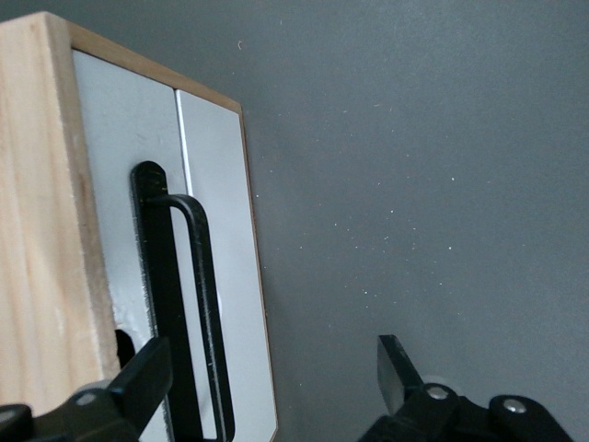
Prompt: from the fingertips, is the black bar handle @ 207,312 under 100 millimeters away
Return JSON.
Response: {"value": true}

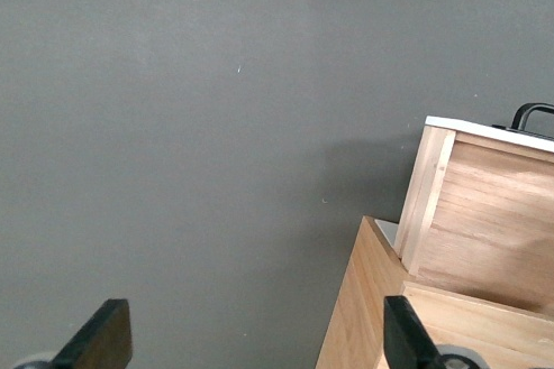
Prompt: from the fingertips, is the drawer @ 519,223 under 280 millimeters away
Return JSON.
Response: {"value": false}

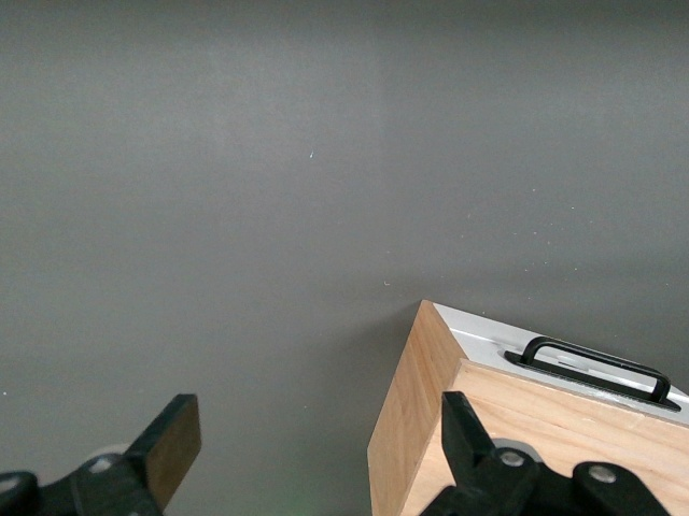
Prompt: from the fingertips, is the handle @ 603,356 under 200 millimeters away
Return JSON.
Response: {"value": false}

